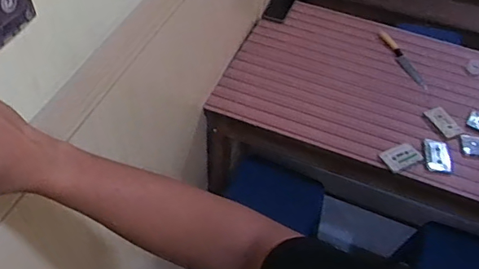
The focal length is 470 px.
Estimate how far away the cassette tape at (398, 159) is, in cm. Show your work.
Edges: (385, 164), (416, 149)
True size across the line of sight ~ 8.9 cm
Apparent size = sqrt((416 - 385)**2 + (164 - 149)**2) = 34 px
Depth = focal length * true size / apparent size = 470 * 8.9 / 34 = 123.0 cm
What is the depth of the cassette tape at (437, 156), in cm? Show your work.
Edges: (437, 141), (437, 172)
True size across the line of sight ~ 8.2 cm
Apparent size = 172 - 141 = 31 px
Depth = focal length * true size / apparent size = 470 * 8.2 / 31 = 124.3 cm
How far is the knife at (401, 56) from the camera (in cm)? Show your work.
Edges: (380, 30), (423, 88)
True size across the line of sight ~ 22.4 cm
Apparent size = sqrt((423 - 380)**2 + (88 - 30)**2) = 72 px
Depth = focal length * true size / apparent size = 470 * 22.4 / 72 = 146.2 cm
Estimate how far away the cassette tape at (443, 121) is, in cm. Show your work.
Edges: (430, 109), (456, 136)
True size across the line of sight ~ 10.6 cm
Apparent size = sqrt((456 - 430)**2 + (136 - 109)**2) = 37 px
Depth = focal length * true size / apparent size = 470 * 10.6 / 37 = 134.6 cm
